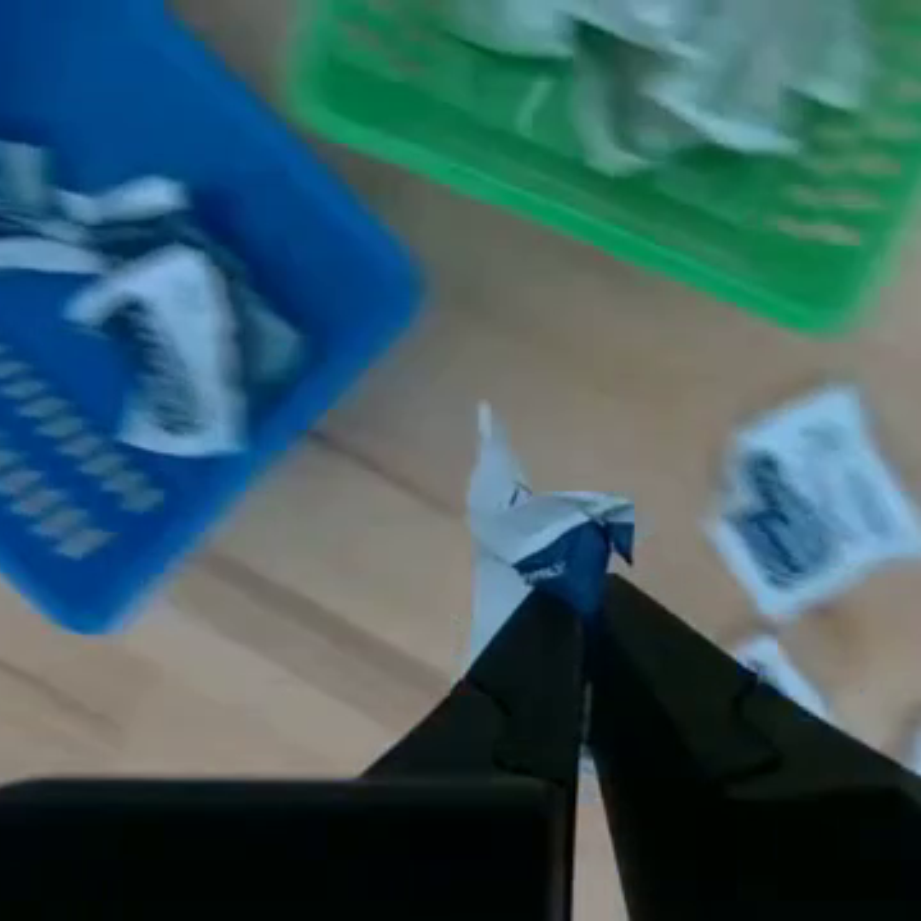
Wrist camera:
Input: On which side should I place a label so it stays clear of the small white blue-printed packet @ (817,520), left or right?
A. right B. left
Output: B
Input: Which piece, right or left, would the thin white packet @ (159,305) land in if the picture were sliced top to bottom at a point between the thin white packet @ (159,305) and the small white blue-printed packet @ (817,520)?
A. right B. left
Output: B
